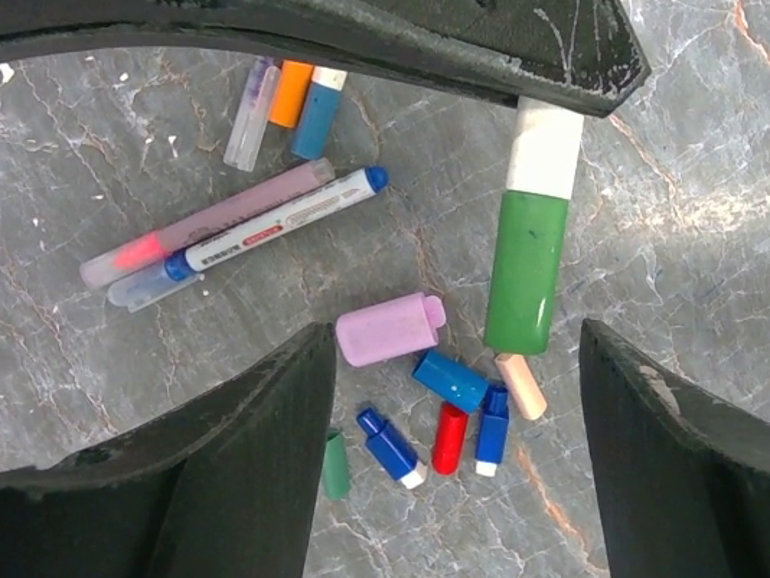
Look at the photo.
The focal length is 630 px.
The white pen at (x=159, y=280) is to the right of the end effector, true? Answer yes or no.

no

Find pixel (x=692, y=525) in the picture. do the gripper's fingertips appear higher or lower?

higher

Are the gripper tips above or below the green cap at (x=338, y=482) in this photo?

above

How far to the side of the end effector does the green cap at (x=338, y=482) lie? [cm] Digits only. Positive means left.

5.6

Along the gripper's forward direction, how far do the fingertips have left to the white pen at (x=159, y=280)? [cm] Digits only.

8.4

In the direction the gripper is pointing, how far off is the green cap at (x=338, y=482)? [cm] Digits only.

2.2

